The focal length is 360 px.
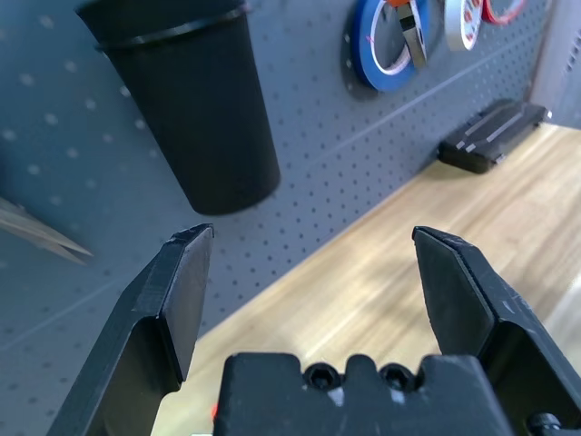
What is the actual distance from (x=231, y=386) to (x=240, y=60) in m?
0.157

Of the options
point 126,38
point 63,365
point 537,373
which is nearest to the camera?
point 537,373

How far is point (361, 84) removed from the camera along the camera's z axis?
15.47 inches

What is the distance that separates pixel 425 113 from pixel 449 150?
3.38 inches

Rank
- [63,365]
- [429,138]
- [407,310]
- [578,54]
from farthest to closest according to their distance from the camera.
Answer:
1. [578,54]
2. [429,138]
3. [407,310]
4. [63,365]

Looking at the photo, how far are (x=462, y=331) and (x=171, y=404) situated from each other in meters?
0.320

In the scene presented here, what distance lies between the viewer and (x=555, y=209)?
0.449m

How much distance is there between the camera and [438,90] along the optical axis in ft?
1.628

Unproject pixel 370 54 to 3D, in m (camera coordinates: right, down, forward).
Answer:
(0.083, -0.169, 0.365)

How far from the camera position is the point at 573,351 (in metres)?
0.306

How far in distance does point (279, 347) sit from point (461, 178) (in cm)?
36.7

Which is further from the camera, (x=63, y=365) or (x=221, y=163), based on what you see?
(x=63, y=365)

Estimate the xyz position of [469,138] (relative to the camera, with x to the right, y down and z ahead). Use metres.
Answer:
(0.278, -0.124, 0.550)

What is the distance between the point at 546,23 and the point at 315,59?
572mm

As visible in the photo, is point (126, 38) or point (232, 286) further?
point (232, 286)

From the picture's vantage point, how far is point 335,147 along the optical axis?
40.4 centimetres

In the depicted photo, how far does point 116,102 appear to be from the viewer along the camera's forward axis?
0.798 ft

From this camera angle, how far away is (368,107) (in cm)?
41.5

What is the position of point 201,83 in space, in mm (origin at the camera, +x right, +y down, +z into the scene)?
(-42, -65, 172)

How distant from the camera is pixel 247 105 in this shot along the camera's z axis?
18.6 centimetres

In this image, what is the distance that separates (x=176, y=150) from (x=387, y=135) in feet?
1.077

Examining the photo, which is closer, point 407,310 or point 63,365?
point 63,365

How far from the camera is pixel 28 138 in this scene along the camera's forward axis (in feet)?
0.719
